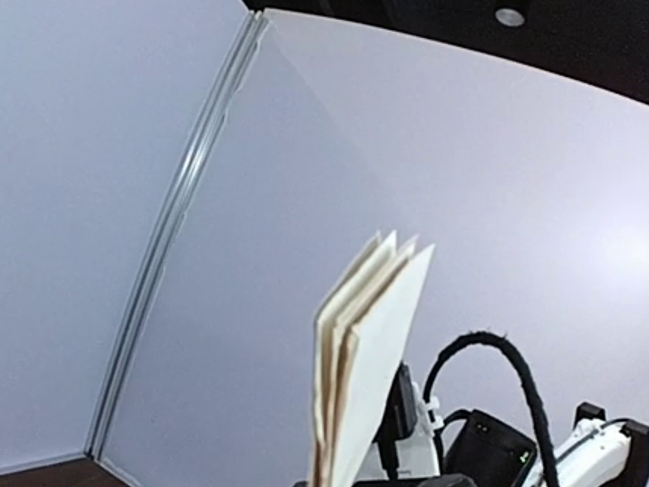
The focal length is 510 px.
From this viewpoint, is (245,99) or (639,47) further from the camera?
(639,47)

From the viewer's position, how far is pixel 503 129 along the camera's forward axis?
31.74 inches

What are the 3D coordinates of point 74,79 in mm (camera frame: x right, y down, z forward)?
(-358, -242, 652)

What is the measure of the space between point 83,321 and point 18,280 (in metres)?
0.175

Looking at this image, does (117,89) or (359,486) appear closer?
(359,486)

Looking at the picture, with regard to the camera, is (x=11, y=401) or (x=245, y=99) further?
(x=245, y=99)

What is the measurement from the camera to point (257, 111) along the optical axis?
3.140 feet

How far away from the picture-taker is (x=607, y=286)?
702 millimetres

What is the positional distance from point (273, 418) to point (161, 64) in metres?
0.633

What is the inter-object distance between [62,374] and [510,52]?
290.0 cm

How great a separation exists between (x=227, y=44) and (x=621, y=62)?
94.78 inches

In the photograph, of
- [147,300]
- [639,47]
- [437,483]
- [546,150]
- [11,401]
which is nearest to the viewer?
[437,483]

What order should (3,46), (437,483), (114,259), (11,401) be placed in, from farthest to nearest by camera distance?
(114,259) > (11,401) > (3,46) > (437,483)

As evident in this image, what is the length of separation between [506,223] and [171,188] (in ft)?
1.994

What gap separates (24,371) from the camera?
690mm

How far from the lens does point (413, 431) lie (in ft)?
0.936

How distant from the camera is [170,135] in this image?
0.894 meters

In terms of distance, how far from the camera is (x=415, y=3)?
9.075 feet

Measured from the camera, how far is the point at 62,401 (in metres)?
0.786

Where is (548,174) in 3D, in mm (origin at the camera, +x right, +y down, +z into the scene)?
(361, -114, 767)

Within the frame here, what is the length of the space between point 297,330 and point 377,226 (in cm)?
21.7

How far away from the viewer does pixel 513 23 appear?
2426 millimetres

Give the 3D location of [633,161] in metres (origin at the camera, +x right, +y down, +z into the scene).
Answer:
(0.505, -0.142, 0.727)
